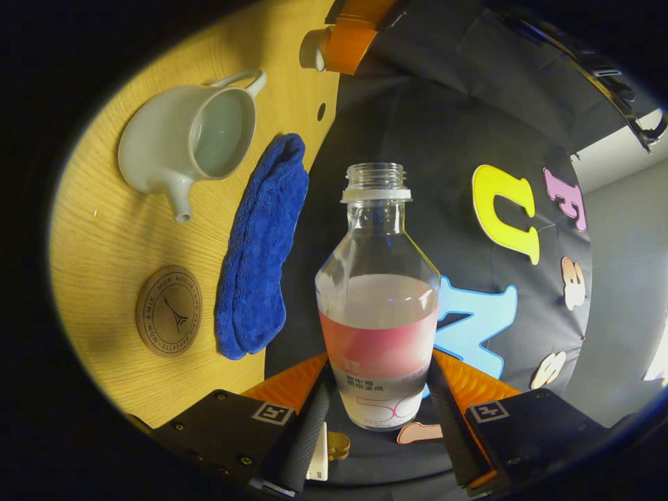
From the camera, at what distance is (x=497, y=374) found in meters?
0.420

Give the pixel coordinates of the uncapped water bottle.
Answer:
(378, 299)

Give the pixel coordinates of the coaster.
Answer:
(169, 311)

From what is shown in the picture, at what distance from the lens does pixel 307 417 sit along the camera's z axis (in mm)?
66

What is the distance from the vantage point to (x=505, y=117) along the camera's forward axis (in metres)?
0.450

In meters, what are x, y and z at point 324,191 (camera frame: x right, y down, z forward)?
(-0.028, -0.168, 0.544)

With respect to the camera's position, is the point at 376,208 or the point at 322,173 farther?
the point at 322,173

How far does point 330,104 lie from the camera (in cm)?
50.7

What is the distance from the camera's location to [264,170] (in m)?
0.282

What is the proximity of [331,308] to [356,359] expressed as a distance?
2.7 centimetres

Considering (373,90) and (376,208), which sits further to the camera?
(373,90)

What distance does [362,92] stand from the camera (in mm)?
473

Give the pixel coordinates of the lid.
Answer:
[314, 50]

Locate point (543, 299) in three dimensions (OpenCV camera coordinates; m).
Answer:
(0.677, 0.185, 0.476)

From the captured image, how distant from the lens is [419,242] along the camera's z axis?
1.645 ft

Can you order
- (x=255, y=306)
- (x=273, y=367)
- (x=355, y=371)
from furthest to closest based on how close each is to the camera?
(x=273, y=367) → (x=255, y=306) → (x=355, y=371)

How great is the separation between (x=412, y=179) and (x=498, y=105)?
477 millimetres

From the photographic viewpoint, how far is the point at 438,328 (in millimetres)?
450

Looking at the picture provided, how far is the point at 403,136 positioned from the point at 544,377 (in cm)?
110.8

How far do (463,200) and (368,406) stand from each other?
2.010ft
